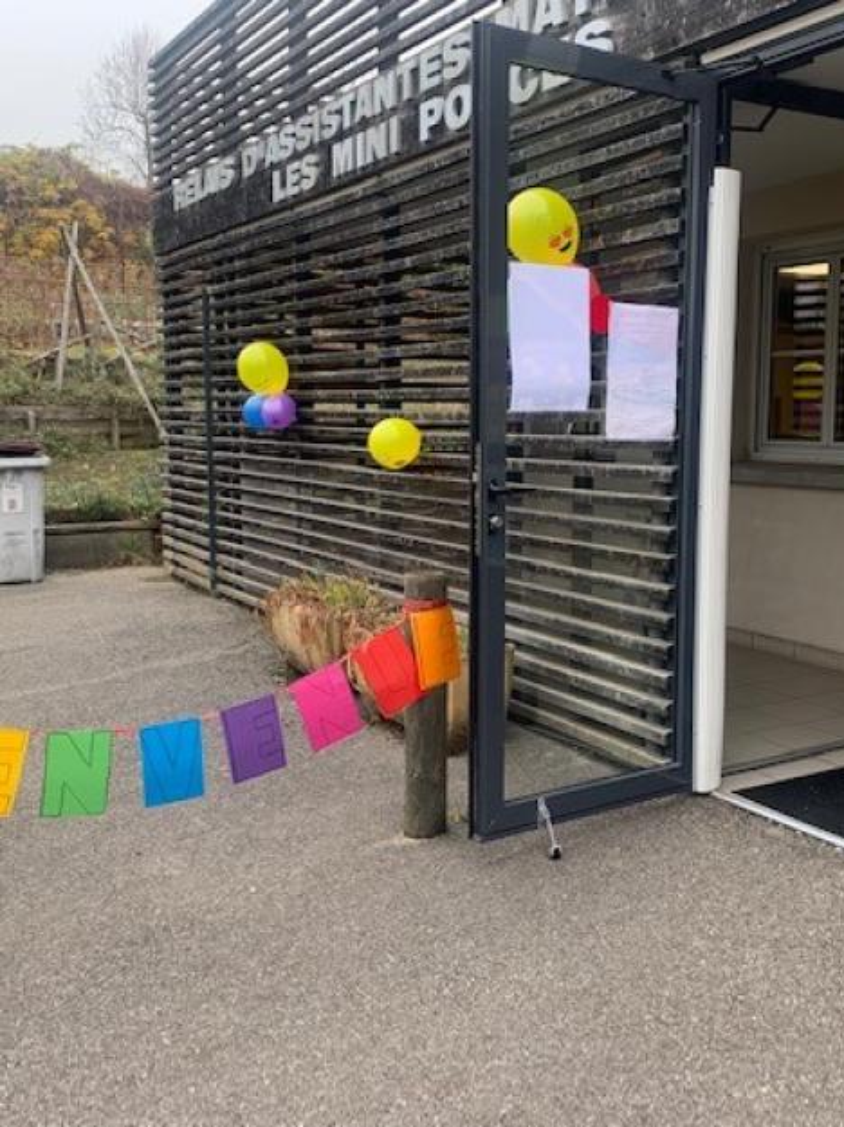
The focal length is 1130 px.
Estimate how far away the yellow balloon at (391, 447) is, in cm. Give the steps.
Endpoints: (366, 443), (422, 443)
Real span ≈ 26.7 cm
Span in the image = 422 - 366 = 56 px
Distance = focal length × real span / span in the image = 1130 × 26.7 / 56 = 538.8 cm
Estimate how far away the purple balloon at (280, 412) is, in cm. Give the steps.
Endpoints: (278, 394), (278, 431)
Real span ≈ 23.6 cm
Span in the image = 431 - 394 = 37 px
Distance = focal length × real span / span in the image = 1130 × 23.6 / 37 = 720.8 cm
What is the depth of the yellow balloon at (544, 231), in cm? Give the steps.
Endpoints: (543, 187), (543, 265)
Real span ≈ 24.9 cm
Span in the image = 265 - 187 = 78 px
Distance = focal length × real span / span in the image = 1130 × 24.9 / 78 = 360.7 cm
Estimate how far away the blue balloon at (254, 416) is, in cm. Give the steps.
Endpoints: (253, 394), (255, 432)
Real span ≈ 24.1 cm
Span in the image = √((255 - 253)² + (432 - 394)²) = 38 px
Distance = focal length × real span / span in the image = 1130 × 24.1 / 38 = 716.7 cm
